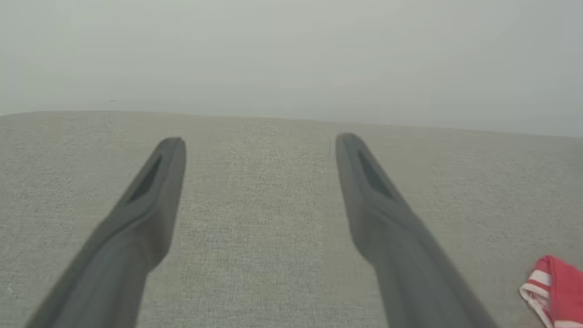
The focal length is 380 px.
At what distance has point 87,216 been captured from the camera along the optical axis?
295 mm

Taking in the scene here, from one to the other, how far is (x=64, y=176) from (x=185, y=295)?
0.582 feet

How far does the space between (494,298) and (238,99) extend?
470 millimetres

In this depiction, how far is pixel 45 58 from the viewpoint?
58.0 centimetres

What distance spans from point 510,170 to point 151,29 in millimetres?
510

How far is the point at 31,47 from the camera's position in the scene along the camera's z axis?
570 mm

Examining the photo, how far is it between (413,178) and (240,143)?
0.581 ft

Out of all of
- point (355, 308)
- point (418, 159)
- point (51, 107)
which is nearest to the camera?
point (355, 308)

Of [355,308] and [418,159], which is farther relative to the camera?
[418,159]

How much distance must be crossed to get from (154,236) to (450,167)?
365 millimetres

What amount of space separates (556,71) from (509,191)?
1.254 feet

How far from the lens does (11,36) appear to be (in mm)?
558

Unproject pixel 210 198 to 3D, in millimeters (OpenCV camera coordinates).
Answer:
(-68, 28, 324)

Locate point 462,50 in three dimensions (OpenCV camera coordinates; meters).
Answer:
(0.267, -0.178, 0.590)

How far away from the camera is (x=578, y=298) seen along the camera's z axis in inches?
10.42

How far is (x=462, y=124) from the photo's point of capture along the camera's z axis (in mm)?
666

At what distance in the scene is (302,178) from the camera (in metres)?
0.359

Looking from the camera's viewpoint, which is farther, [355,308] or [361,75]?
[361,75]

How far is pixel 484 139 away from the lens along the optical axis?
46.0 centimetres

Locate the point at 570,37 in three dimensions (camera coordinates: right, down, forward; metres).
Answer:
(0.437, -0.197, 0.584)

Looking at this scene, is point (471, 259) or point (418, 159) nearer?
point (471, 259)

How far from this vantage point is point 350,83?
2.020 ft

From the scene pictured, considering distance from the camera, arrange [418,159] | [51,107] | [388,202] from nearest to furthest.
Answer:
[388,202] < [418,159] < [51,107]
